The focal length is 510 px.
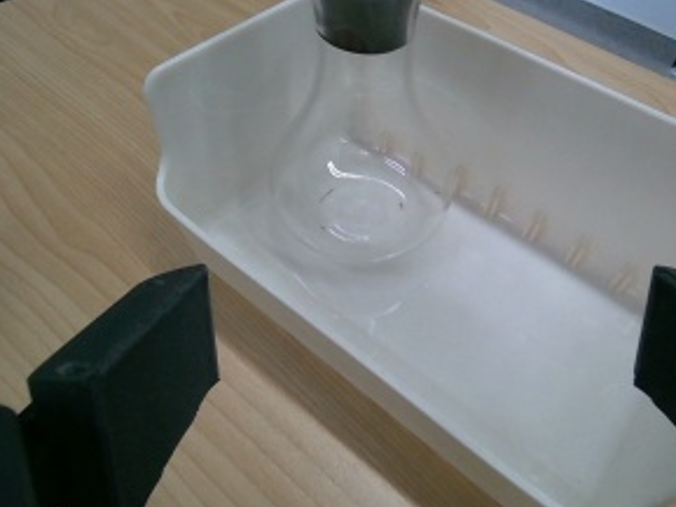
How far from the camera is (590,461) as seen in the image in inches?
7.73

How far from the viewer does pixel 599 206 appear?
0.23 metres

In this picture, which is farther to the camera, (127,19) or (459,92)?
(127,19)

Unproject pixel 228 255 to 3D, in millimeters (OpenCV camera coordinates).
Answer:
(-42, 1, 201)

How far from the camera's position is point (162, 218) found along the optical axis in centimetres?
28.2

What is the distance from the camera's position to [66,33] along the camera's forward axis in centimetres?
39.1

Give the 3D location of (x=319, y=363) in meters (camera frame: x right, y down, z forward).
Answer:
(-0.008, 0.049, 0.228)

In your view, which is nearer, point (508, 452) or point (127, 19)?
point (508, 452)

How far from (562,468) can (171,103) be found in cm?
21.8

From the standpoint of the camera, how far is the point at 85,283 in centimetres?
25.7

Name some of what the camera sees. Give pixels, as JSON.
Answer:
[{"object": "clear glass flask", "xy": [361, 178]}]

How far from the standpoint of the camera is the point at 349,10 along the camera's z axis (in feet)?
0.56

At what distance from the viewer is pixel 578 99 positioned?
0.21 metres

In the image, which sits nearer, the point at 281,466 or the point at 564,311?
the point at 281,466

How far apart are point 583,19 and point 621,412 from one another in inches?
65.94

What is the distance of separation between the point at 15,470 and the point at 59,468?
0.01m

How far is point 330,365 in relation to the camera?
0.21 metres

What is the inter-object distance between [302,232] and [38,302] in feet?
0.42
